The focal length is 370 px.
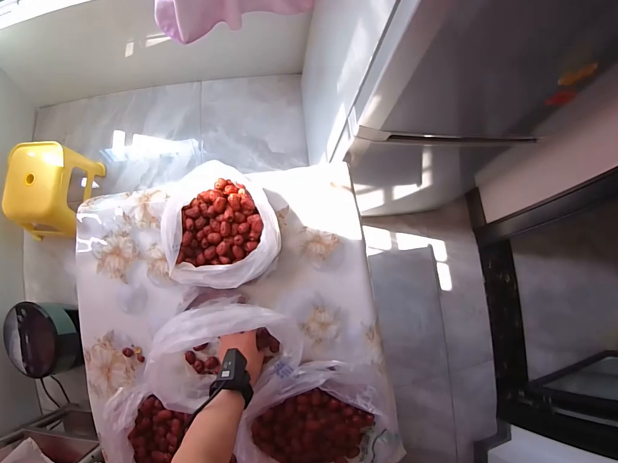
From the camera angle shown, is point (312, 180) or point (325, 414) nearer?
point (325, 414)

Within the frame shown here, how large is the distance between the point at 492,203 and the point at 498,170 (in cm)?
13.6

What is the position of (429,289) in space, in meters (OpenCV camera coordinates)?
(0.427, 0.211, 1.260)

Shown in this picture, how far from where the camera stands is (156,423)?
1.930ft

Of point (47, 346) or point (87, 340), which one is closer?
point (87, 340)

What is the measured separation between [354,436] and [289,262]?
0.36 m

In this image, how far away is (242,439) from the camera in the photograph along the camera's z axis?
0.56 meters

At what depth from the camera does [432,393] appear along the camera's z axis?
3.914ft

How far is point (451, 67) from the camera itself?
3.677 ft

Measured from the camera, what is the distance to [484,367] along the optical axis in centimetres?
122.5

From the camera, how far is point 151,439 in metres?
0.58

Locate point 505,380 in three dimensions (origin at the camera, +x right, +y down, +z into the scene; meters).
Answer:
(0.760, 0.601, 1.218)

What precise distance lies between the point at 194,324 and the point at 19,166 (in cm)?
90.3

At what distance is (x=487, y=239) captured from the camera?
129.7cm

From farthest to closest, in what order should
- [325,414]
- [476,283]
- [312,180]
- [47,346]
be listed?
[476,283] > [47,346] > [312,180] > [325,414]

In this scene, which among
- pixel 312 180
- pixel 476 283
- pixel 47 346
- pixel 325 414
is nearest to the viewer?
pixel 325 414

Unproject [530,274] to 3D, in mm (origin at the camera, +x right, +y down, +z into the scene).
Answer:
(895, 190, 1306)

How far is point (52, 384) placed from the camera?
1044 millimetres

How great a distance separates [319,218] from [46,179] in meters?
0.85

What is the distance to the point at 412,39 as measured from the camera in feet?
3.79

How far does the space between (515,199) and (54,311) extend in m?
1.49

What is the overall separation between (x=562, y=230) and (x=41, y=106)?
7.620 ft

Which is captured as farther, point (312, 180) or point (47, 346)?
point (47, 346)
